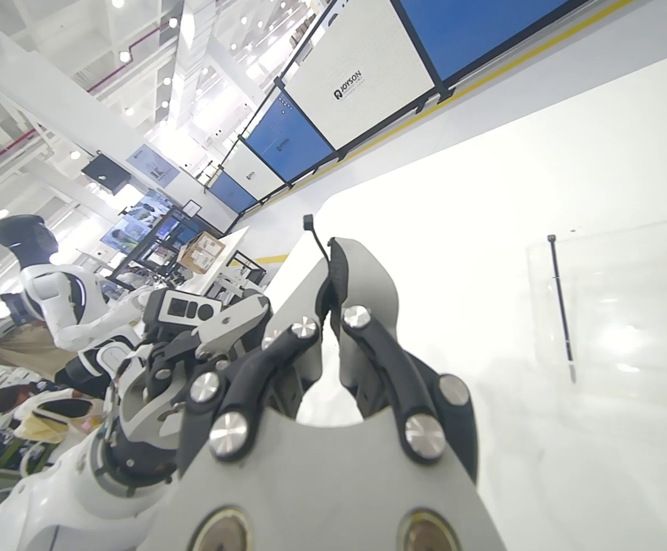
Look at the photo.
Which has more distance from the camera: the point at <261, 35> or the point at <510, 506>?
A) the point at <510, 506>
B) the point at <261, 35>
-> B) the point at <261, 35>
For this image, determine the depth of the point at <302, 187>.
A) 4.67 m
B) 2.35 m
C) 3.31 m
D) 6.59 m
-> C) 3.31 m
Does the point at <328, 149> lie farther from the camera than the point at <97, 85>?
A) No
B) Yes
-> A) No
